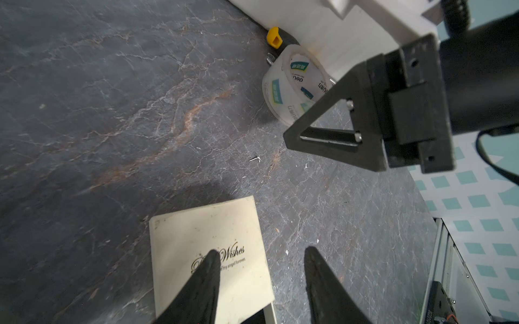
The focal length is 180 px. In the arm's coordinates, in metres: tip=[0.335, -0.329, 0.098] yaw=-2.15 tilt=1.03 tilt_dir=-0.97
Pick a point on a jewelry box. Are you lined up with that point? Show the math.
Jewelry box: at (207, 233)
Spot straight below the gripper: (225, 256)
Error right in the picture ≈ -0.016 m
Error up in the picture ≈ 0.015 m
Picture right, in the arm's axes = (cos(yaw), sin(yaw)) = (cos(-2.15), sin(-2.15)) = (-0.547, -0.837)
Picture up, in the arm's axes = (-sin(yaw), cos(yaw)) = (0.837, -0.547)
Move = error right * picture right + error up * picture up = -0.016 * (-0.547, -0.837) + 0.015 * (0.837, -0.547) = (0.021, 0.005) m
Target = tip + move = (0.335, -0.329) + (0.021, 0.005) = (0.356, -0.324) m
Length of the move = sqrt(0.021^2 + 0.005^2) = 0.022 m
Lined up (within 0.02 m)? 0.022 >= 0.02, so no
